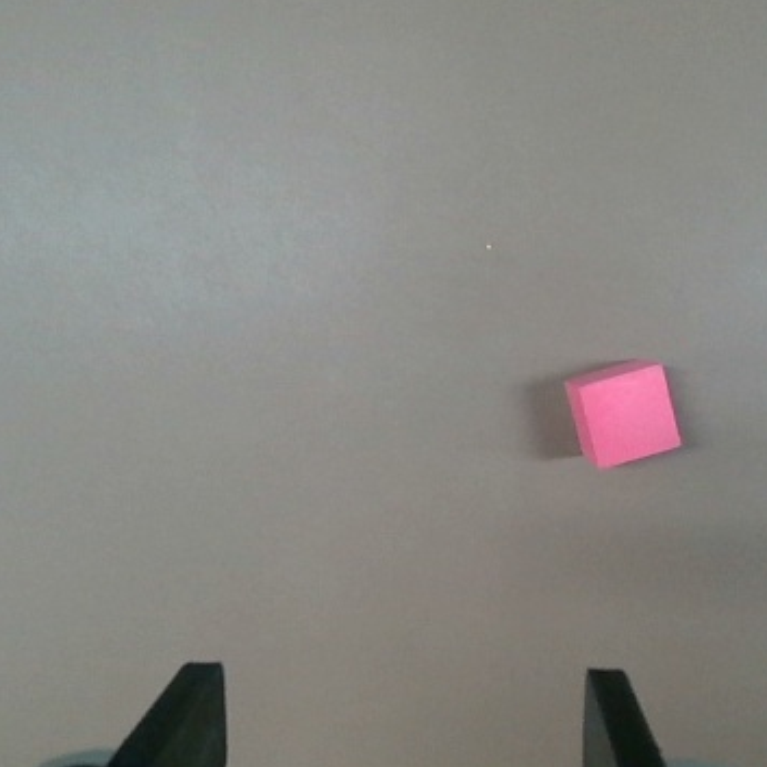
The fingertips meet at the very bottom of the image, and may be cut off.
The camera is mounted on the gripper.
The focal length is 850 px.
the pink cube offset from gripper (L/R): right: 4.8 in
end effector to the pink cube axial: 16.4 in
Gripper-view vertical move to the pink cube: up
